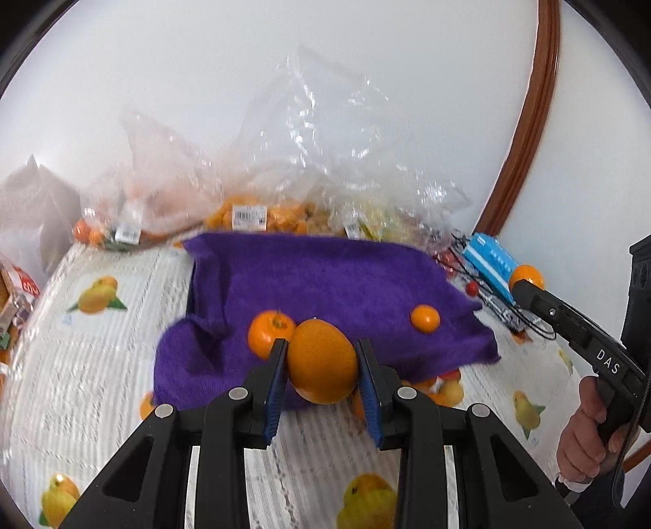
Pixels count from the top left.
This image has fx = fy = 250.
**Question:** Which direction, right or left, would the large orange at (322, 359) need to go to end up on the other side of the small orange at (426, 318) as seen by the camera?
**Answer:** right

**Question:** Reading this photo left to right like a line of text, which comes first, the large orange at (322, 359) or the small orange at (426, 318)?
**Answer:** the large orange

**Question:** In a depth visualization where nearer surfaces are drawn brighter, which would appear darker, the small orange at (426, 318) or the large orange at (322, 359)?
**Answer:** the small orange

